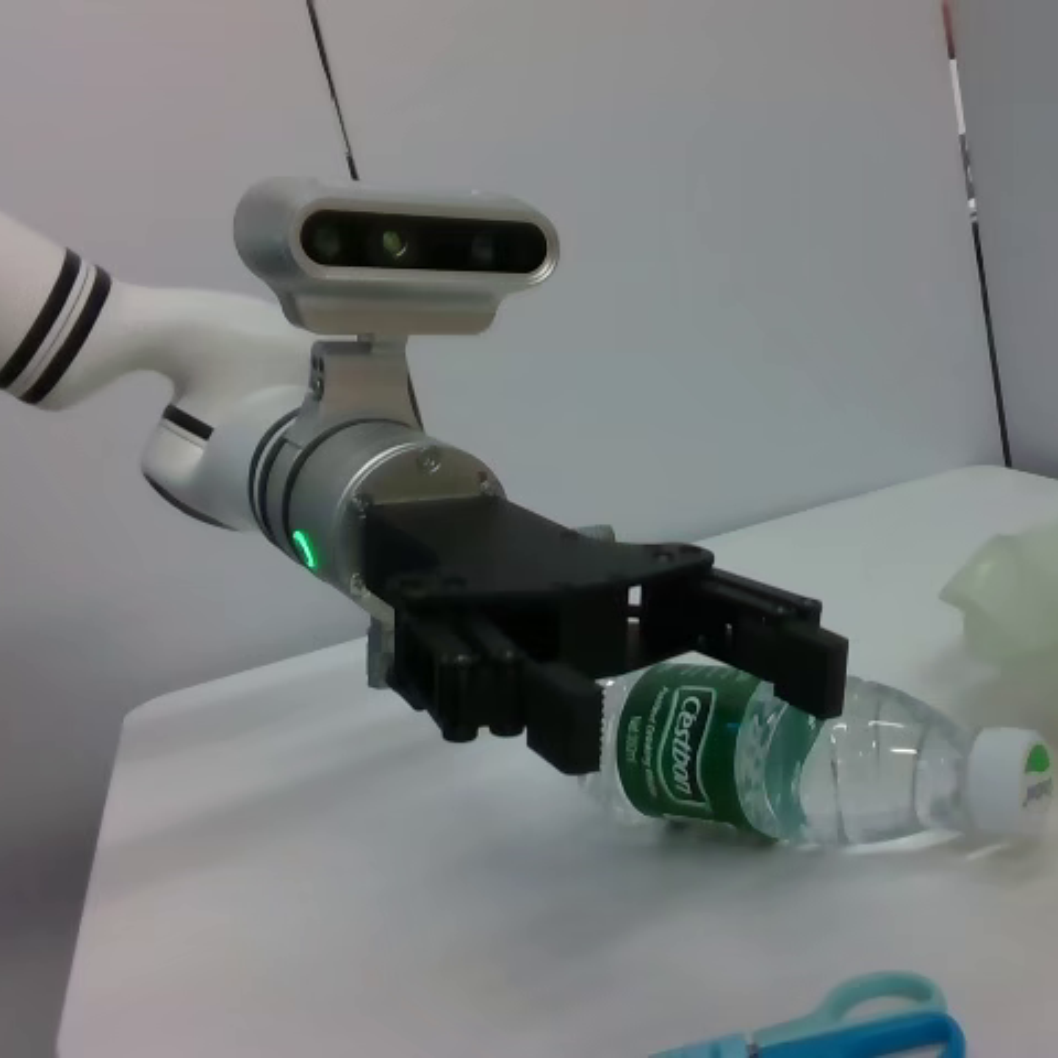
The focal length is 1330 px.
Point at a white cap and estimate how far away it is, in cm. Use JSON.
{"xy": [1008, 761], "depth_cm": 42.2}
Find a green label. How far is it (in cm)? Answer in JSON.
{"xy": [684, 710], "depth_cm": 48.1}
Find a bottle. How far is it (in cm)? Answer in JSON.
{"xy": [704, 748], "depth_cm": 46.9}
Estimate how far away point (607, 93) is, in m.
0.840
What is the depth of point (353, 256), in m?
0.377
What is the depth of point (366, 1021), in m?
0.431
